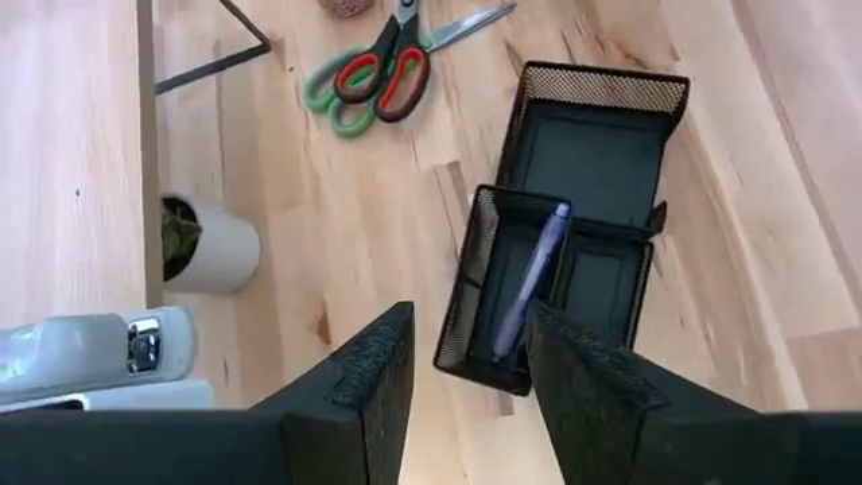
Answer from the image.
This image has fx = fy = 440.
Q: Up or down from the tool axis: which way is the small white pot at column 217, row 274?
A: Down
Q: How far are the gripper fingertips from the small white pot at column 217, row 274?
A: About 11.6 inches
